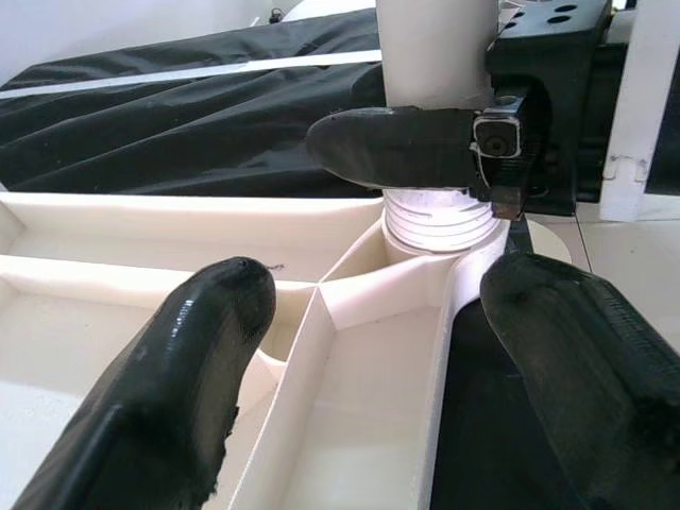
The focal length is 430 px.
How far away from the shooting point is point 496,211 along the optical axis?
0.449 ft

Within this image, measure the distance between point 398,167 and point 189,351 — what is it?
93 mm

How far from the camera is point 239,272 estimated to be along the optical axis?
0.288 ft

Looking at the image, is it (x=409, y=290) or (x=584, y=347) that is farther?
(x=409, y=290)

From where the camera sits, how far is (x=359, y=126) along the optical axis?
0.447ft

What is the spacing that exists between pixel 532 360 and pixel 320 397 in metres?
0.134

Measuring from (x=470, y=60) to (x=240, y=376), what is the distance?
107 millimetres

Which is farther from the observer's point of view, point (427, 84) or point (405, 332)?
point (405, 332)

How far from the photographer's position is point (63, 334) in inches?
10.32

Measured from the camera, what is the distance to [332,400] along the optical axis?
195 mm

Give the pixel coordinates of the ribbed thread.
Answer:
(441, 218)

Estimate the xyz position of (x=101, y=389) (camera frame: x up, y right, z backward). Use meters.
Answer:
(-0.019, -0.034, -0.061)

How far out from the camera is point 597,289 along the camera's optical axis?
70 millimetres

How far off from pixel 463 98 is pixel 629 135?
0.049 meters

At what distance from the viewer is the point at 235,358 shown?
7.7cm

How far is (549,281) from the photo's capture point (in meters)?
0.075

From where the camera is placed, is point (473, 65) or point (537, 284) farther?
point (473, 65)

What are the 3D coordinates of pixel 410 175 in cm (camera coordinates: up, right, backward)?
(2.5, 2.1, -13.6)
